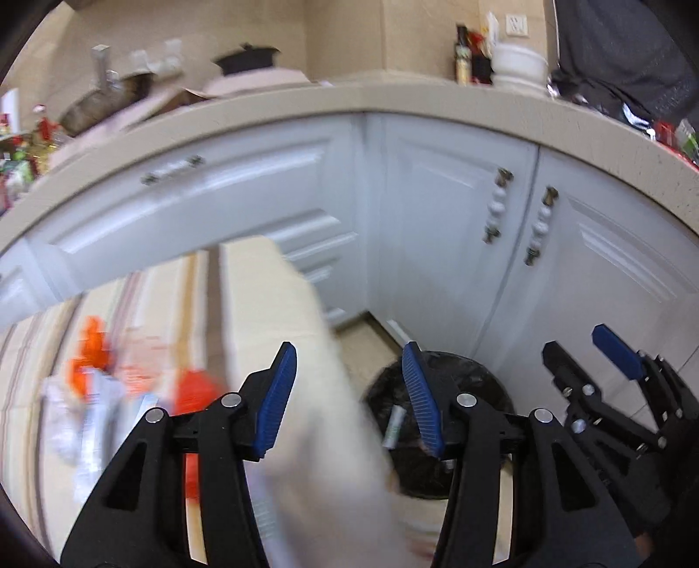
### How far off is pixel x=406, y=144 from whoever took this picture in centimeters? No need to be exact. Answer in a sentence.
It's 48 cm away.

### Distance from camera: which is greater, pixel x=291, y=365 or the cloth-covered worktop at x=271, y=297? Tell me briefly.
Probably the cloth-covered worktop at x=271, y=297.

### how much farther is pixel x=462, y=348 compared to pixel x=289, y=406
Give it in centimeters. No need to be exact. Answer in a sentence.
That's about 37 cm.

